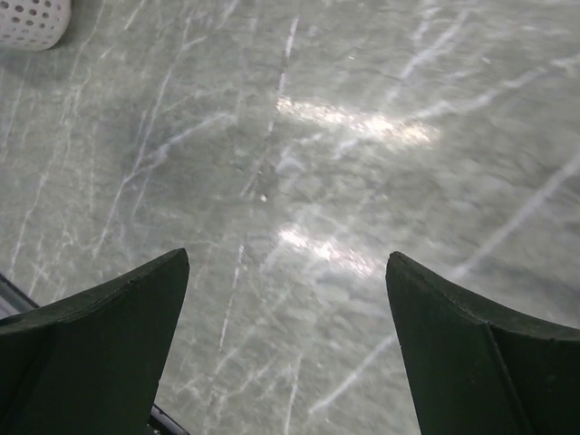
**Question:** In this picture, how far from the camera is the spot at pixel column 408, row 217?
**Answer:** 232 millimeters

**Question:** Is it the case that the spot at pixel column 311, row 307 lies farther from the camera than the spot at pixel column 185, row 327?
**Answer:** no

**Question:** whether the spot at pixel column 355, row 192 is farther from the viewer than the spot at pixel column 221, row 224
**Answer:** no

